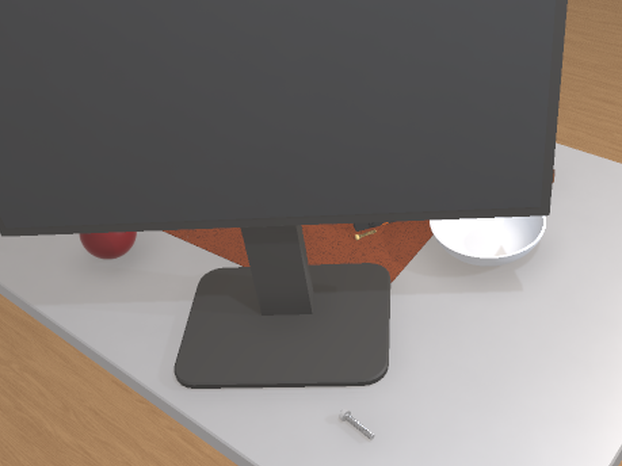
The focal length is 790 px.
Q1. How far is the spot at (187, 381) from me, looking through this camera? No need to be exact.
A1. 31 inches.

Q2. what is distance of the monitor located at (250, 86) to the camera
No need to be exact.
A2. 26 inches.

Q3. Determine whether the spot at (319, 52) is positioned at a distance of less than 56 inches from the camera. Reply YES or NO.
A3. YES.

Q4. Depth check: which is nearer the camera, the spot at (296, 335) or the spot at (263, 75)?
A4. The spot at (263, 75).

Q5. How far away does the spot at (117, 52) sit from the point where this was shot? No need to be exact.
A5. 25 inches.

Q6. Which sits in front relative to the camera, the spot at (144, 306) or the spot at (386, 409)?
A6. The spot at (386, 409).

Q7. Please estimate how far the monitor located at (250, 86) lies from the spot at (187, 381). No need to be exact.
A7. 12 inches.

